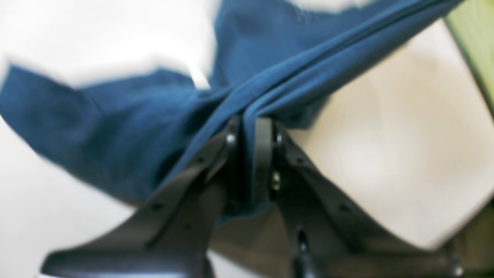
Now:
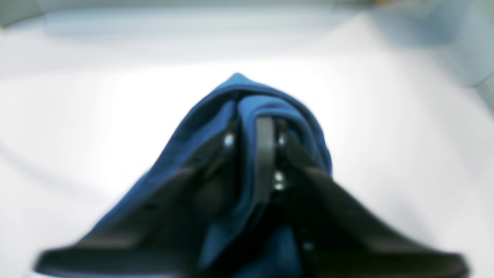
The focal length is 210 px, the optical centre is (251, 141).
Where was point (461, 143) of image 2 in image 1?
out of view
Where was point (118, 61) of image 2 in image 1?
out of view
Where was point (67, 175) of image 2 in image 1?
out of view
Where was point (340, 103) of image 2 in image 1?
out of view
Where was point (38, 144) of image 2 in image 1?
out of view
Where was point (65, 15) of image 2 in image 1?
out of view
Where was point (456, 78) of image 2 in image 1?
out of view
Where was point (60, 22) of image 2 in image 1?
out of view
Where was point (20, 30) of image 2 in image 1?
out of view
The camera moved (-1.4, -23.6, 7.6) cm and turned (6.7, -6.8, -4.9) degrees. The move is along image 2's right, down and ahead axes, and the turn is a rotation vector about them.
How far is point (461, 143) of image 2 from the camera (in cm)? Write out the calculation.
Match in image 1: out of view, so can't triangulate
Estimated depth ≈ 32.2 cm
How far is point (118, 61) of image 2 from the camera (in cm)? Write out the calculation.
Match in image 1: out of view, so can't triangulate
Estimated depth ≈ 32.0 cm
